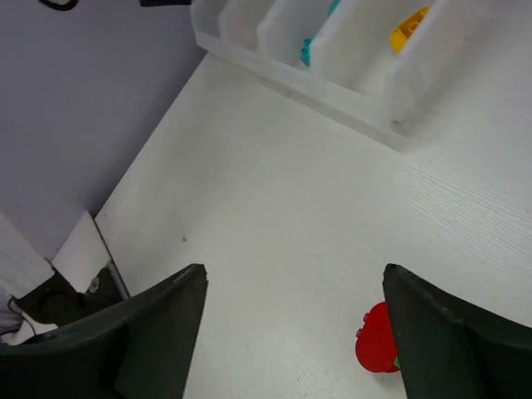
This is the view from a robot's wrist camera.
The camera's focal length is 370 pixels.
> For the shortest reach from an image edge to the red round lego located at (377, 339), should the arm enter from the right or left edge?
right
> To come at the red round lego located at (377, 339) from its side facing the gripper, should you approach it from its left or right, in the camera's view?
left
